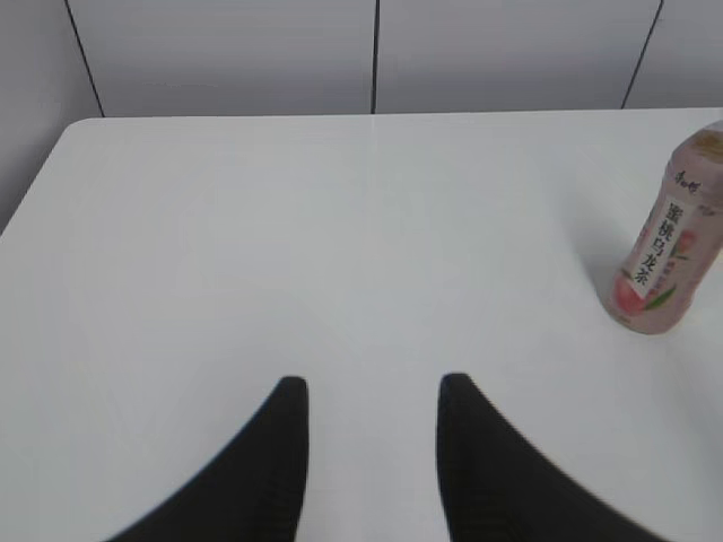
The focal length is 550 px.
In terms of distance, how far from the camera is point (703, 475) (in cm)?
37.5

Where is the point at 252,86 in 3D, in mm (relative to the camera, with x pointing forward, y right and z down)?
(789, -154, -235)

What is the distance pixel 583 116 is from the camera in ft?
2.410

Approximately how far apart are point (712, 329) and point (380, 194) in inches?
12.94

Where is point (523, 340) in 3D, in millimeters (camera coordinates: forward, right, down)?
(458, 133, 72)

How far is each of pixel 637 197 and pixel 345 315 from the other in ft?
1.172

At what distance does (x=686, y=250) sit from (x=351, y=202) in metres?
0.311

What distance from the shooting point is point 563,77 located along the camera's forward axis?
2.628 ft

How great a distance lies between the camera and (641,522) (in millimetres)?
353

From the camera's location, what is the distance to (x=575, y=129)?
2.332 ft

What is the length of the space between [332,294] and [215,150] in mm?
274

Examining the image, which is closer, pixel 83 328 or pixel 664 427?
pixel 664 427

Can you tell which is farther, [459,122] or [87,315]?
[459,122]

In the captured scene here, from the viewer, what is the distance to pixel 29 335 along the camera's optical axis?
1.503 ft

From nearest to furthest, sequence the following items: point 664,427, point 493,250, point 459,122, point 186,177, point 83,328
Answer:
1. point 664,427
2. point 83,328
3. point 493,250
4. point 186,177
5. point 459,122

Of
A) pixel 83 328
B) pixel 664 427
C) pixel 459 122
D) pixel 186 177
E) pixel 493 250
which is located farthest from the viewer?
pixel 459 122

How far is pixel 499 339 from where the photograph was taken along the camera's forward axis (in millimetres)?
458

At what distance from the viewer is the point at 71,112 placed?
0.737 meters

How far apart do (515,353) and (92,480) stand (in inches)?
12.55

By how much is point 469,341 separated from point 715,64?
24.77 inches

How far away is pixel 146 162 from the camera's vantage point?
643mm

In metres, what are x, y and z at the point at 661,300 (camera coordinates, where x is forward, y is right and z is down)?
(0.435, 0.233, 0.038)
